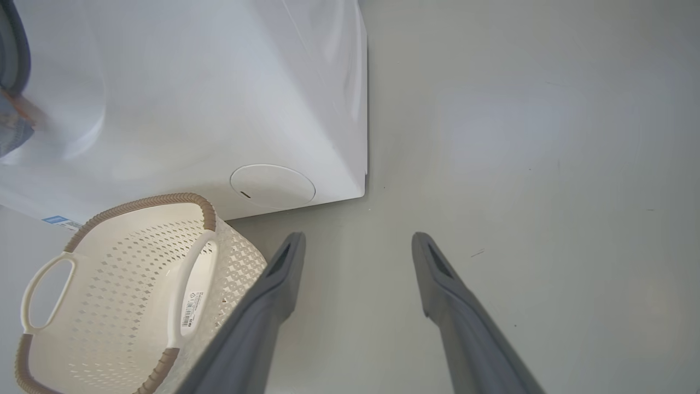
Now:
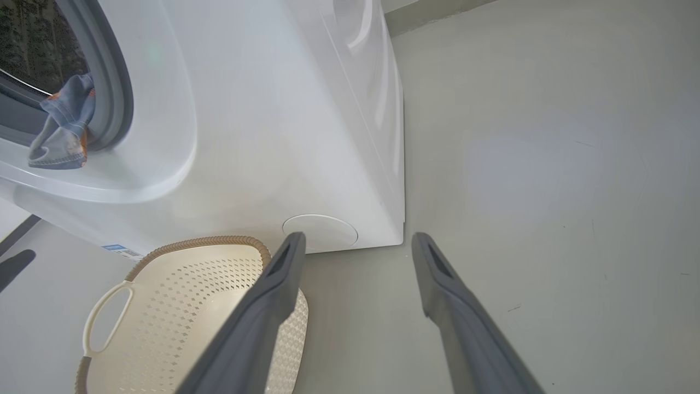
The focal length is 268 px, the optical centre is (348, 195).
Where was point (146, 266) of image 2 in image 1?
[86, 235]
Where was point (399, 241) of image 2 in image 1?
[360, 193]
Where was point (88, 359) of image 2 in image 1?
[29, 336]
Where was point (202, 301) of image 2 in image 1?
[158, 271]
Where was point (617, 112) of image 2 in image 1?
[587, 51]
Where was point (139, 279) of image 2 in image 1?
[80, 250]
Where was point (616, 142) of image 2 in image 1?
[585, 81]
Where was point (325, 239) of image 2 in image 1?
[281, 195]
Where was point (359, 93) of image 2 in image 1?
[301, 14]
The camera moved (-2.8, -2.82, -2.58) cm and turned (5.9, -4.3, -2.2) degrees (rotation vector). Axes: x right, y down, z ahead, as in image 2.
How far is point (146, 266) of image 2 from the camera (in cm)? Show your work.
Same point in image 1: (86, 235)
Lens distortion: too large to triangulate
Depth by eye ≈ 40.4 cm
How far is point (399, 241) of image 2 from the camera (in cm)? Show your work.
Same point in image 1: (360, 193)
Lens distortion: small
Without the rotation = (360, 193) rotated by (-5.9, 4.3, 2.2) degrees = (380, 222)
Disparity in x = 380 − 399 = -19 px
Pixels from centre = 380 − 348 = 32 px
Depth = (focal length × move right − pixels from centre × move ahead) ÷ disparity = (268 × (-2.8) − 32 × (-2.58)) ÷ (-19) = (-750.4 − (-82.56)) ÷ (-19) = -667.84 ÷ (-19) = 35.1 cm
